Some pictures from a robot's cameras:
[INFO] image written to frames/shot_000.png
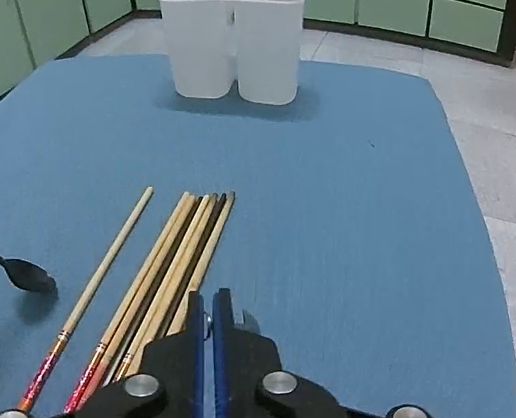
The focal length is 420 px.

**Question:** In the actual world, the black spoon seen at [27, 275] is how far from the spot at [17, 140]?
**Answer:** 24.8 centimeters

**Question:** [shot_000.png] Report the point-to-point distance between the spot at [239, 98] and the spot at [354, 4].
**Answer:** 173.8 centimeters

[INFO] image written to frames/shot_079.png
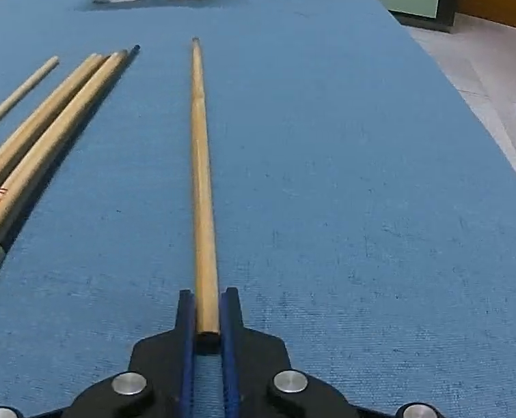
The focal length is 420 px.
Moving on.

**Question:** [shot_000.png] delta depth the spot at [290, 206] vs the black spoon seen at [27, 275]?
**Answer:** 9.5 centimeters

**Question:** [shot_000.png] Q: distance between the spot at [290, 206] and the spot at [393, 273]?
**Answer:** 10.1 centimeters

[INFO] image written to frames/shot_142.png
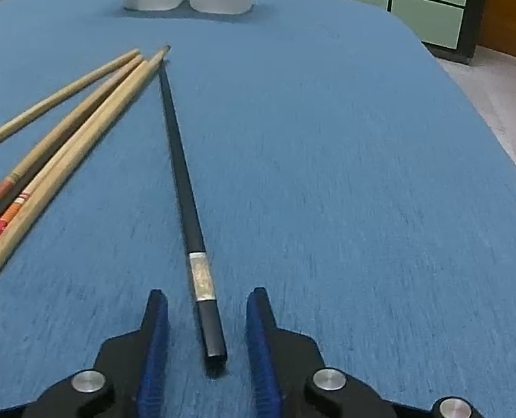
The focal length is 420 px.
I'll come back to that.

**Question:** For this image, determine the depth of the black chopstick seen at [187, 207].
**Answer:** 16.3 centimeters

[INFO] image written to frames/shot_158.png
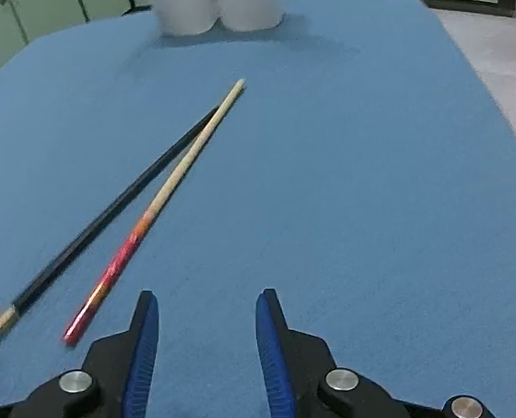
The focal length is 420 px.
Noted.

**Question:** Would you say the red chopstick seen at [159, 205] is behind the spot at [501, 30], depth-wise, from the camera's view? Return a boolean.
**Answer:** false

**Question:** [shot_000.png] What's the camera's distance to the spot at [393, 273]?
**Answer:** 29.3 centimeters

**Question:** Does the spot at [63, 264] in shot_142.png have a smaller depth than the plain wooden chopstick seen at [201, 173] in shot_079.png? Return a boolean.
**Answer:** true

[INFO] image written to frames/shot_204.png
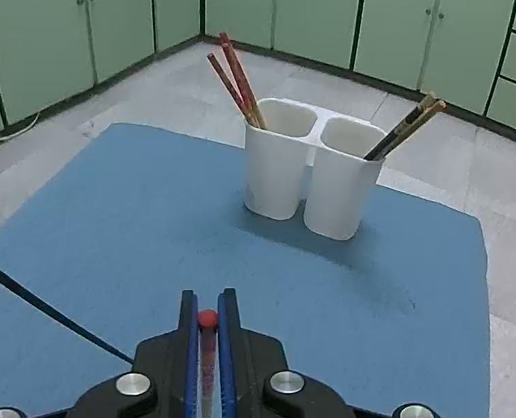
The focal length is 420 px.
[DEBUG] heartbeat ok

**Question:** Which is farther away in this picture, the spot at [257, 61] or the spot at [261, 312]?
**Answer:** the spot at [257, 61]

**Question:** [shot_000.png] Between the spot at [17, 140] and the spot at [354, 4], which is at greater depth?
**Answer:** the spot at [354, 4]

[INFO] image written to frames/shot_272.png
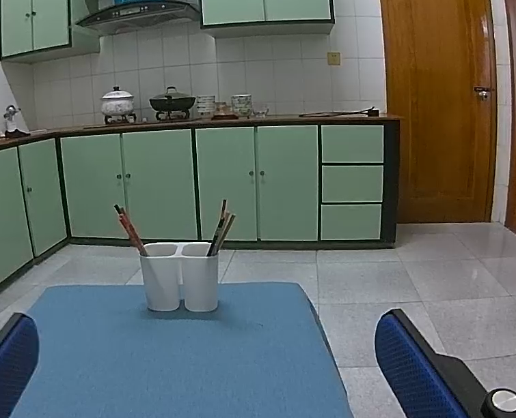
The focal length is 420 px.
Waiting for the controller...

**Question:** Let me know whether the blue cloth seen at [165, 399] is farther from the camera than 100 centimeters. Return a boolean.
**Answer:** false

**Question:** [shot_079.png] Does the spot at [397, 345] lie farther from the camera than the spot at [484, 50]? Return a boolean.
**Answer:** false

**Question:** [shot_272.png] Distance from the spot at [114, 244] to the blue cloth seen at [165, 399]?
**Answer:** 228.5 centimeters

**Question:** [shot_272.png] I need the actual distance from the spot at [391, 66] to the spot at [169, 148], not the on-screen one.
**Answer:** 162.6 centimeters

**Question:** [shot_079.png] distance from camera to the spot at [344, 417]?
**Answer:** 6.6 centimeters

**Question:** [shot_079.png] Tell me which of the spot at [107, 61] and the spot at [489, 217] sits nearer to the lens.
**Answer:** the spot at [489, 217]

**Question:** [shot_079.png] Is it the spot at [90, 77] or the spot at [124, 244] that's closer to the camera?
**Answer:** the spot at [124, 244]

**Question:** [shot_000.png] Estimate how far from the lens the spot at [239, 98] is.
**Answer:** 47.2 centimeters

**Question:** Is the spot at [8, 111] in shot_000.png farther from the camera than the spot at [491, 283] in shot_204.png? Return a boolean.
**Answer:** false

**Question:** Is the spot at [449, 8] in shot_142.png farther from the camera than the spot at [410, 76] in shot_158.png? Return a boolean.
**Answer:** true

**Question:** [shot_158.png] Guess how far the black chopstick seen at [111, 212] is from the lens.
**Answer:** 24.2 centimeters

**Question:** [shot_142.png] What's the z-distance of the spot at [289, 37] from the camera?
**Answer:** 34.7 centimeters

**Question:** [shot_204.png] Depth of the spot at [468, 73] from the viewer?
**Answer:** 177.4 centimeters

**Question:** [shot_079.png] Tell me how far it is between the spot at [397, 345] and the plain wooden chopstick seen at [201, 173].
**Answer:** 10.2 centimeters

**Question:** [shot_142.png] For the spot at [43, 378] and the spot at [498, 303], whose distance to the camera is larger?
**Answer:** the spot at [498, 303]

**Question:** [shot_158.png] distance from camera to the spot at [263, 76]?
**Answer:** 34.3 centimeters

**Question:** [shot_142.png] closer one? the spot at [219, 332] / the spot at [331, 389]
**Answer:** the spot at [331, 389]

